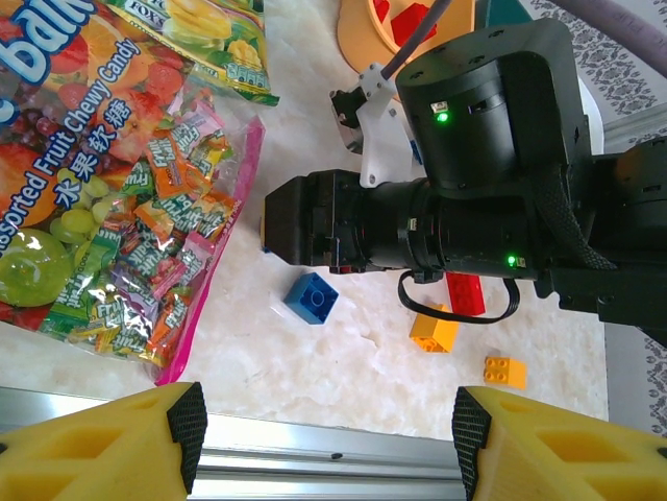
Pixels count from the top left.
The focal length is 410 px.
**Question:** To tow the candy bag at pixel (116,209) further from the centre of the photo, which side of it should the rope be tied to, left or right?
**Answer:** Left

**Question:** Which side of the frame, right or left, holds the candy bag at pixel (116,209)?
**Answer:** Left

